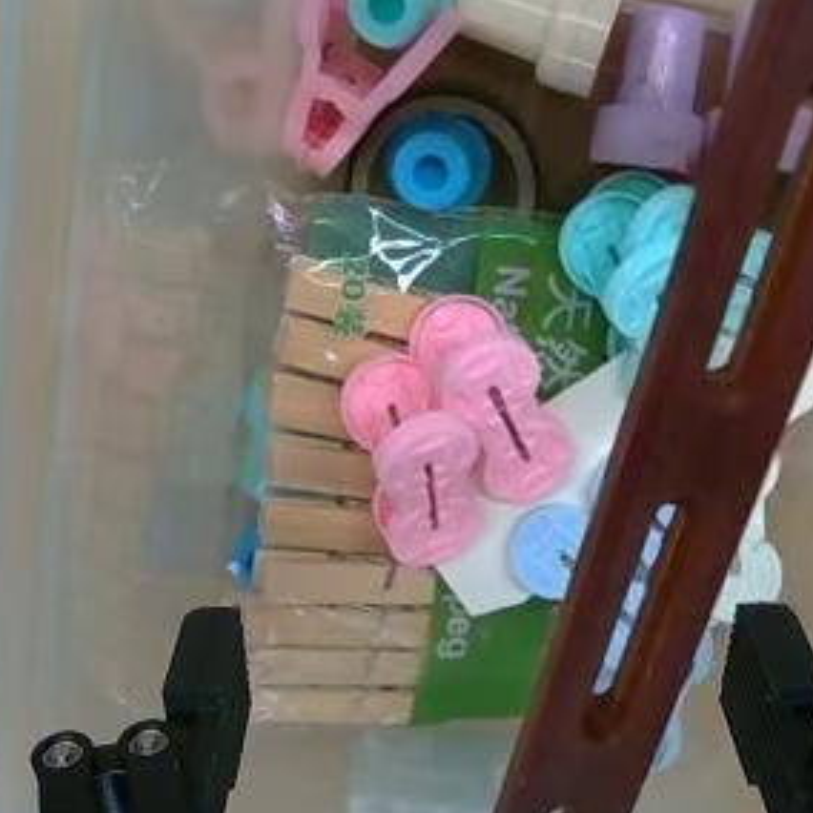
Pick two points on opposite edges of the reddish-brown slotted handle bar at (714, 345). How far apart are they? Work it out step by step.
True size ~ 1.8 cm
Edges: (658, 324), (800, 379)
Size in pixels = sqrt((800 - 658)**2 + (379 - 324)**2) = 152 px
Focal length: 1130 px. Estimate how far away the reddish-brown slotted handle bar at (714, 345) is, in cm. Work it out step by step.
Distance = focal length * true size / size in pixels = 1130 * 1.8 / 152 = 13.4 cm
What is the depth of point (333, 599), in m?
0.298
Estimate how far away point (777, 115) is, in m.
0.121
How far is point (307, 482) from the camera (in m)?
0.288
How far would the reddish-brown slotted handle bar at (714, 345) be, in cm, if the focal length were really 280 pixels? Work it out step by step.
Distance = focal length * true size / size in pixels = 280 * 1.8 / 152 = 3.3 cm
